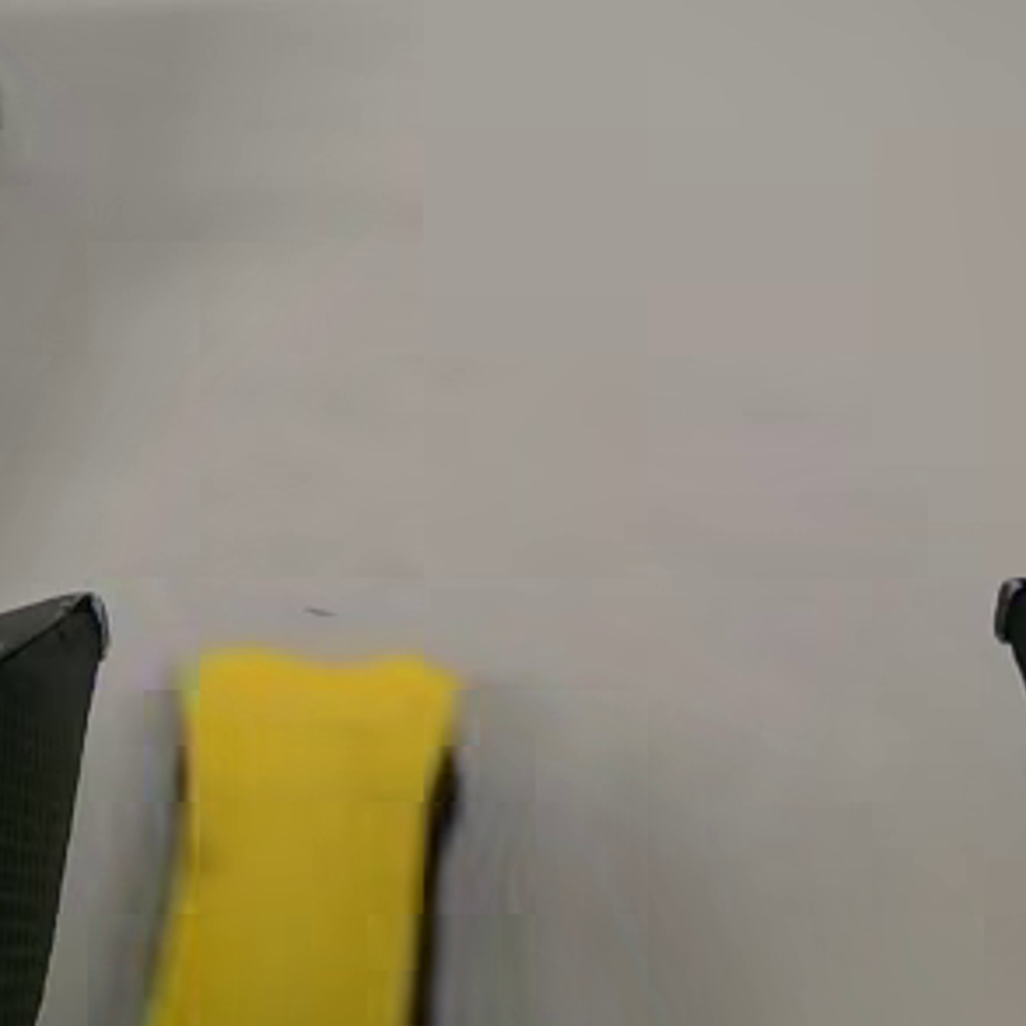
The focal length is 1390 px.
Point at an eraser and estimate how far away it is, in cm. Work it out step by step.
Position in the image: (288, 936)
Edge pixels: (156, 942), (432, 957)
Apparent span = sqrt((432 - 156)**2 + (957 - 942)**2) = 276 px
Physical span ~ 3.2 cm
Depth = focal length * physical span / apparent span = 1390 * 3.2 / 276 = 16.1 cm
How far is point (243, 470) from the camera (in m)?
0.22
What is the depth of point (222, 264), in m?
0.25
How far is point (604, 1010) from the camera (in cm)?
16.7
